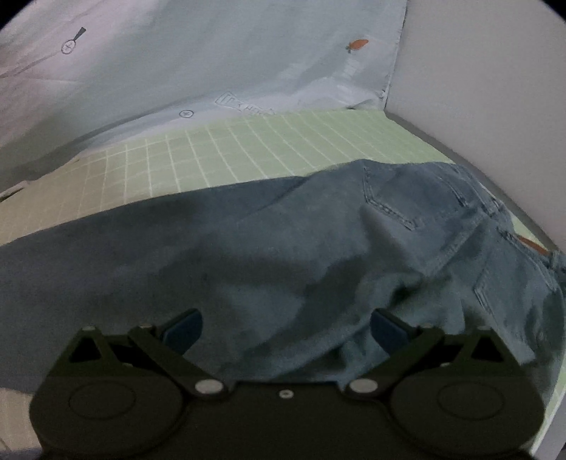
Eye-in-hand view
From the camera, how far is the surface at column 238, row 345 in mm? 171
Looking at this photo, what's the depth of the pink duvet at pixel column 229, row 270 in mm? pink duvet not found
Which is the far one, the green checked bed sheet at pixel column 248, row 149 or the surface at column 236, row 286? green checked bed sheet at pixel column 248, row 149
I want the one farther from the camera, the wall at pixel column 478, row 88 or the surface at column 102, row 73. wall at pixel column 478, row 88
how far away is the surface at column 207, row 308 from the camera in this shot
Give it in mm. 188
